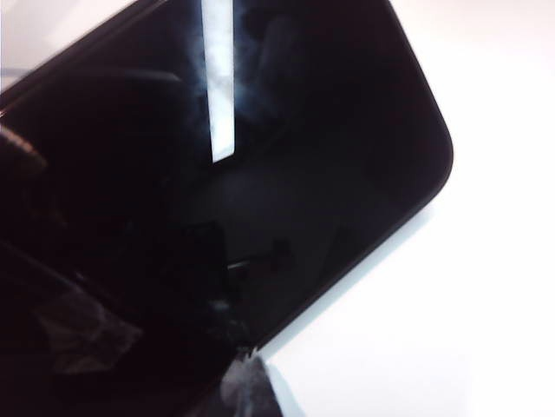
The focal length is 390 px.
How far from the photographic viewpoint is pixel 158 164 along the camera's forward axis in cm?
11.4

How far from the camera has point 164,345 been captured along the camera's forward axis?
4.16 inches

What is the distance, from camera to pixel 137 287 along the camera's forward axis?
0.108 m

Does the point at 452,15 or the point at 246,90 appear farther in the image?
the point at 452,15

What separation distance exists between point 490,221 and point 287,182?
6.0 cm

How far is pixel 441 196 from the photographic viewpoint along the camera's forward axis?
119 mm

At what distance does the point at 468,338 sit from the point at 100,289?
0.100 meters

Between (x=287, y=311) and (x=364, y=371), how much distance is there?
0.084ft

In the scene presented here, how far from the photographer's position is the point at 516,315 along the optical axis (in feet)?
0.348

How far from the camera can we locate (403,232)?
0.117m

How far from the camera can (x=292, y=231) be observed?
115 mm

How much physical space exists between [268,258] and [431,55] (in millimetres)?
89

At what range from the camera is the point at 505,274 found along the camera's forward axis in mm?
110

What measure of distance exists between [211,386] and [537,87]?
0.440 feet

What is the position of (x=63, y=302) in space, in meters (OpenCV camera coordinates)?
(-0.059, 0.026, 0.106)

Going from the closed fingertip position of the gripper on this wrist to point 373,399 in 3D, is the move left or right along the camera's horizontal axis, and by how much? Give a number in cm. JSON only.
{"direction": "right", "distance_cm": 3.3}

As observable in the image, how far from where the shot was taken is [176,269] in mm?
110

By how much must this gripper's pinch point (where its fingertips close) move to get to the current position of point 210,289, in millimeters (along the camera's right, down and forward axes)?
(-11, -14, 13)

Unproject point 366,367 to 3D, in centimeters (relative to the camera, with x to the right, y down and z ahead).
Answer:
(2.2, 4.3, 10.6)

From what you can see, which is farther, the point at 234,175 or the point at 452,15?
the point at 452,15

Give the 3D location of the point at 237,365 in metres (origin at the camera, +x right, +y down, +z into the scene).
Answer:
(-0.011, 0.037, 0.092)

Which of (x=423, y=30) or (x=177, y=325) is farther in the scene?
(x=423, y=30)

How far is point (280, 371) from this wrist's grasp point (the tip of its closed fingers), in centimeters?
1.7
